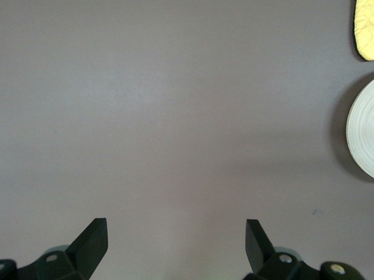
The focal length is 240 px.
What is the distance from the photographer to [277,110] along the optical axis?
613mm

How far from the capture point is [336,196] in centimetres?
63.5

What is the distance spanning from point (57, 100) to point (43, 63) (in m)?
0.10

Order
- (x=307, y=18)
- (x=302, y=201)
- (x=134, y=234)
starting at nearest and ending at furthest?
(x=307, y=18) → (x=302, y=201) → (x=134, y=234)

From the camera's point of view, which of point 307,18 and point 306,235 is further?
point 306,235

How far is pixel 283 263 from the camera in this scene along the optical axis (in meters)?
0.10

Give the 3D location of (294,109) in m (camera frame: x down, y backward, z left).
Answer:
(-0.080, -0.610, -0.281)

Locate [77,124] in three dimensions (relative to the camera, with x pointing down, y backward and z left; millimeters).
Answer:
(-42, -650, 301)

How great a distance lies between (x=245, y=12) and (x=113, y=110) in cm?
42.1

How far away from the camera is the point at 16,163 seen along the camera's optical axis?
0.68 m

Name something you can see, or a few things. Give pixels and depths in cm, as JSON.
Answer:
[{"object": "plate", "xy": [368, 129], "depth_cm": 58.7}]

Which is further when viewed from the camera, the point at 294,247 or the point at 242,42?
the point at 294,247

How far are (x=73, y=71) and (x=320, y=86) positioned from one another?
0.65 metres

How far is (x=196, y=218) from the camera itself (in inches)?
26.24

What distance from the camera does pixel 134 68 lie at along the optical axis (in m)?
0.62

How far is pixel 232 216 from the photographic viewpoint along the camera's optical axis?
659 mm

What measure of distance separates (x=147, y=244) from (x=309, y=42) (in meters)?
0.70

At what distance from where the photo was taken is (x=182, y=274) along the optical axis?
0.69 m
